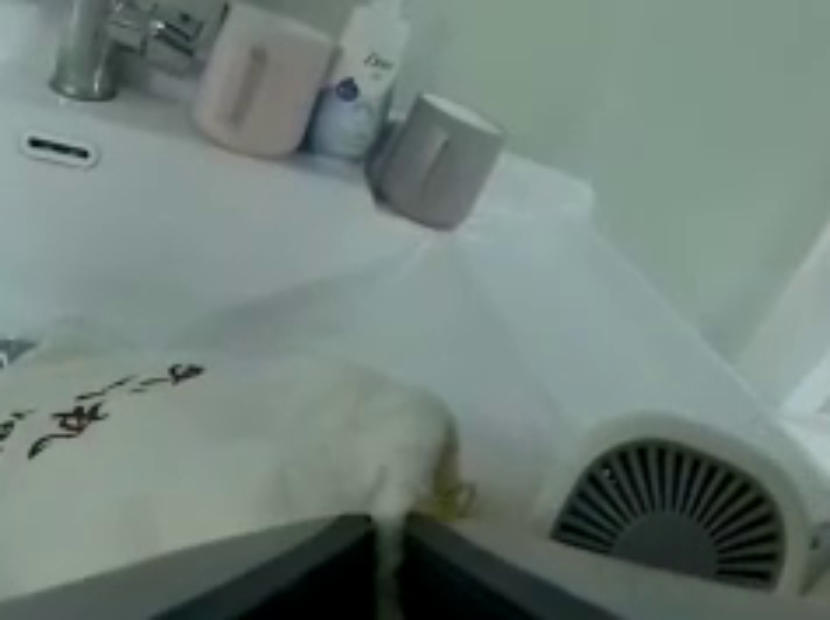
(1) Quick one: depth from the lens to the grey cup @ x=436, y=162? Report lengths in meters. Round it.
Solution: about 0.40 m
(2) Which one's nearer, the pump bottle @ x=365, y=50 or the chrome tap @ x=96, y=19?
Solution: the chrome tap
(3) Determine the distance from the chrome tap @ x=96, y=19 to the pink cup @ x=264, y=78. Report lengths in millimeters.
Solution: about 128 mm
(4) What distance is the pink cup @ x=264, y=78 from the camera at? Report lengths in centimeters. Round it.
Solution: about 34 cm
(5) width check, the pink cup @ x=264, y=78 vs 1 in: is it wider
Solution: yes
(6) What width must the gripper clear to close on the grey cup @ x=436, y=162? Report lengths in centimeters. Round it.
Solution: about 9 cm
